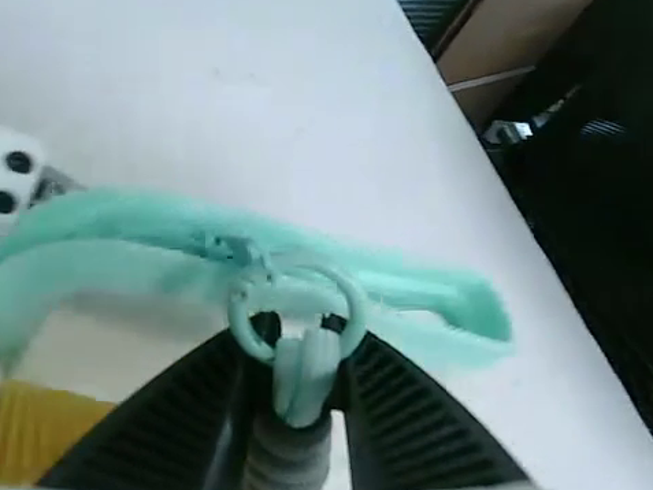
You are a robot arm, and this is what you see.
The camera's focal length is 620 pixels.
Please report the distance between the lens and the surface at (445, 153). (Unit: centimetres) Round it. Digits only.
51
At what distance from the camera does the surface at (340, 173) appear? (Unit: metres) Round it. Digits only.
0.44
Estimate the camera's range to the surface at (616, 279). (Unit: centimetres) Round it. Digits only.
60
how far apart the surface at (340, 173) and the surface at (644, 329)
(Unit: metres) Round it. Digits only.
0.35
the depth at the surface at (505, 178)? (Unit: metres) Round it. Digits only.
0.72
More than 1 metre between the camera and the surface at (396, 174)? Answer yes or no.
No
